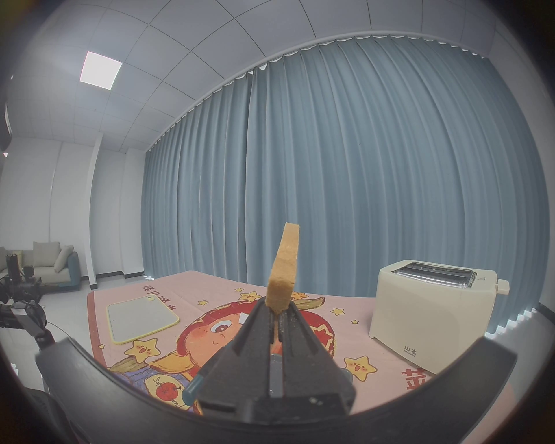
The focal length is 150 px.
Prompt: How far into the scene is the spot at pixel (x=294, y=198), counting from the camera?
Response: About 105.1 cm

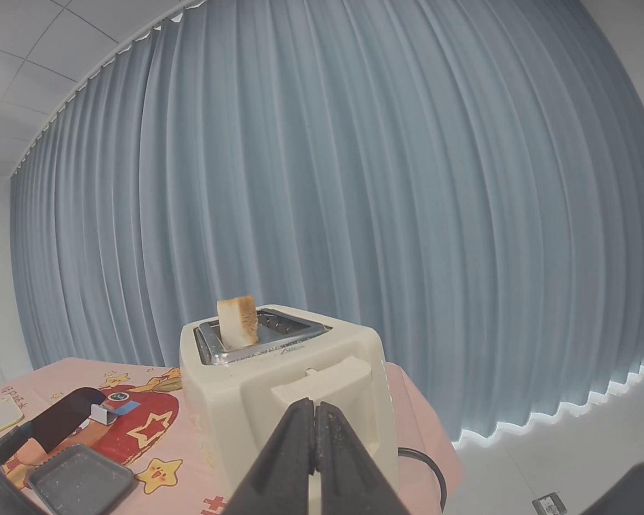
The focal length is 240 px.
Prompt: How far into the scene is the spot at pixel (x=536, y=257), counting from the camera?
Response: About 79.6 cm

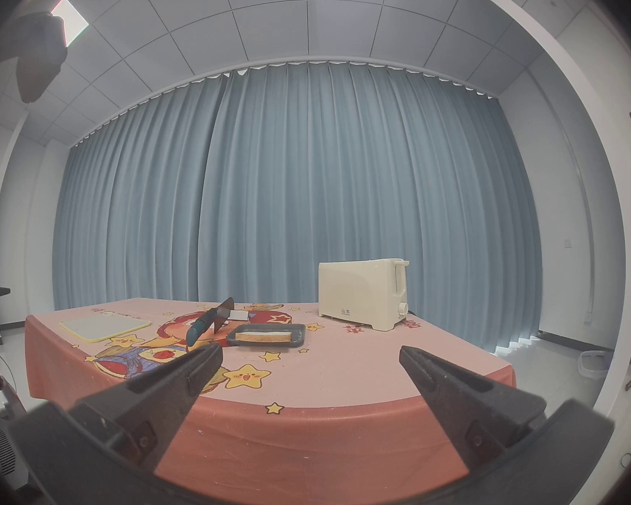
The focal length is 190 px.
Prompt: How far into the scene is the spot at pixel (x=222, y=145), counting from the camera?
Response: About 127.3 cm

